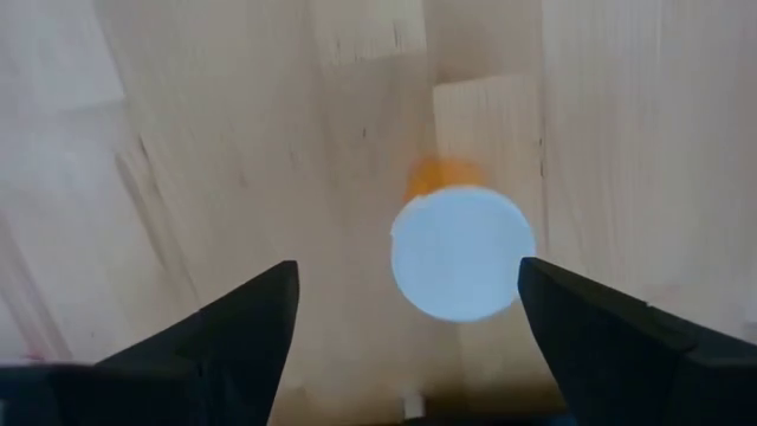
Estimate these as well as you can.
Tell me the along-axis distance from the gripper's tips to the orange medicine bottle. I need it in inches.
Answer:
3.0 inches from the fingertips.
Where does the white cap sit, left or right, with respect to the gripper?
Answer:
My answer: right.
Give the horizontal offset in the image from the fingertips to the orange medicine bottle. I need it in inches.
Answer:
0.8 inches to the right, approximately.
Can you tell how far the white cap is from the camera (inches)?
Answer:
About 4.5 inches.
